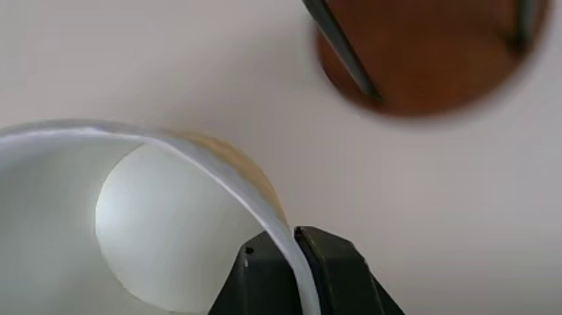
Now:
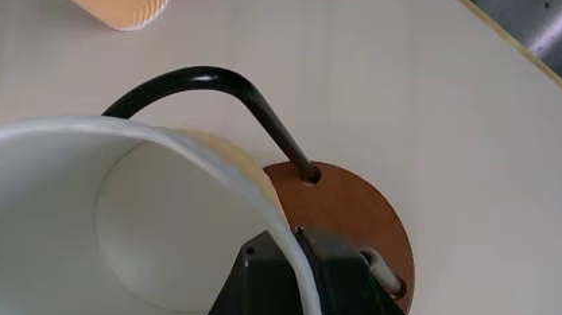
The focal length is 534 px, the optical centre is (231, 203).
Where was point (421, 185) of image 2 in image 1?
out of view
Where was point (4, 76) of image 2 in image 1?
out of view
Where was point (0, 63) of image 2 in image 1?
out of view
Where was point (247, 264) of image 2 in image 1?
on the gripper
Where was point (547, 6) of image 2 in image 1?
out of view
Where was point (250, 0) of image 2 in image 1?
out of view
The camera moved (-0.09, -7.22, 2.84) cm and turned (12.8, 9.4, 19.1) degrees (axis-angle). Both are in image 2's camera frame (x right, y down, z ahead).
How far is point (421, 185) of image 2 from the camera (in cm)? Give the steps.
Match in image 1: out of view, so can't triangulate
Depth by eye ≈ 23.9 cm
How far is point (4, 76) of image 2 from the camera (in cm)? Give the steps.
Match in image 1: out of view, so can't triangulate
Depth by eye ≈ 33.6 cm
